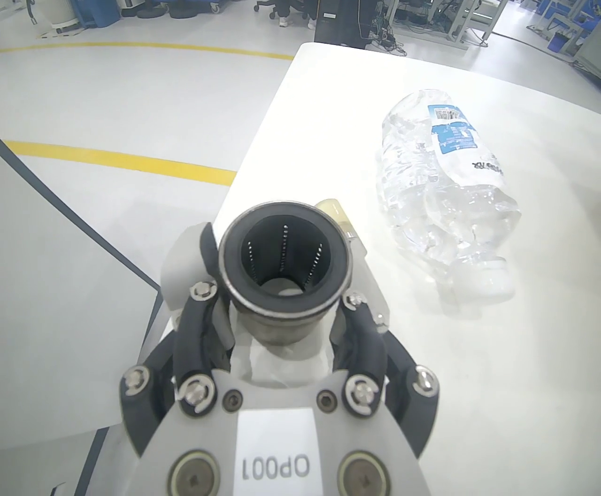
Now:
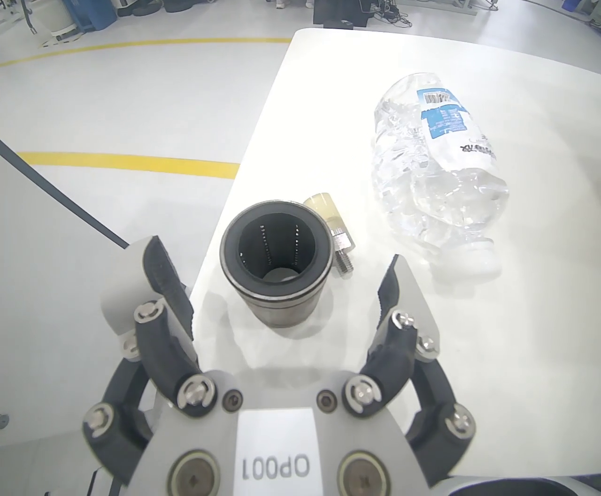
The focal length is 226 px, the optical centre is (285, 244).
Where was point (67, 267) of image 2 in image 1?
[41, 264]
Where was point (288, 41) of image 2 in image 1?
[289, 57]
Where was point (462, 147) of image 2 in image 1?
[474, 164]
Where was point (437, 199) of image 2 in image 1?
[446, 214]
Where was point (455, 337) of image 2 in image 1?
[463, 361]
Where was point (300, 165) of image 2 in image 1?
[303, 171]
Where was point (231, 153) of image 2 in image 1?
[227, 160]
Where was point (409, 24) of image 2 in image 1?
[404, 53]
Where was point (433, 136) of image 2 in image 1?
[443, 151]
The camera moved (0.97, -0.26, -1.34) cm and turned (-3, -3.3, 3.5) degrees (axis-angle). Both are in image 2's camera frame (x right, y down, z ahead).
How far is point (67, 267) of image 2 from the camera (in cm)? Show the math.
Same point in image 1: (41, 264)
Lens distortion: too large to triangulate
Depth by eye ~ 36.1 cm
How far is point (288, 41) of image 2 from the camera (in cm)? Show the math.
Same point in image 1: (289, 57)
Lens distortion: too large to triangulate
Depth by eye ~ 175.5 cm
